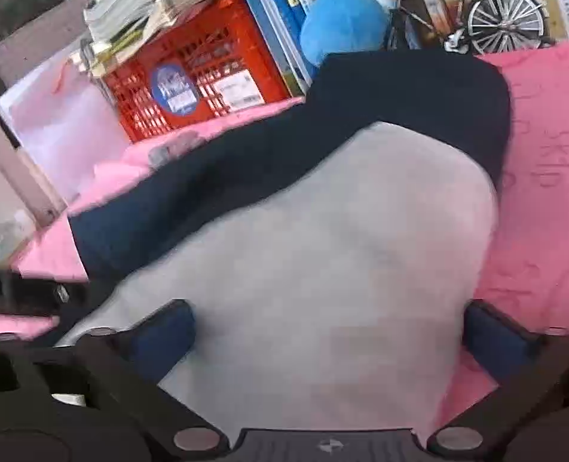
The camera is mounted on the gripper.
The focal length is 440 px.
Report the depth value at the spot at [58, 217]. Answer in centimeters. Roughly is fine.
Close to 62 centimeters.
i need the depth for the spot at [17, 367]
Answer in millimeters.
Roughly 72 millimeters from the viewpoint.
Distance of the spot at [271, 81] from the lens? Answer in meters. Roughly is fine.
Maybe 0.44 meters.
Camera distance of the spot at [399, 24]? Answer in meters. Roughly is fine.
The camera is 0.34 meters from the spot at [399, 24].
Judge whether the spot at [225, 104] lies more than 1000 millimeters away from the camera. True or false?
false
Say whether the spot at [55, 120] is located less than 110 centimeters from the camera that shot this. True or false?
true
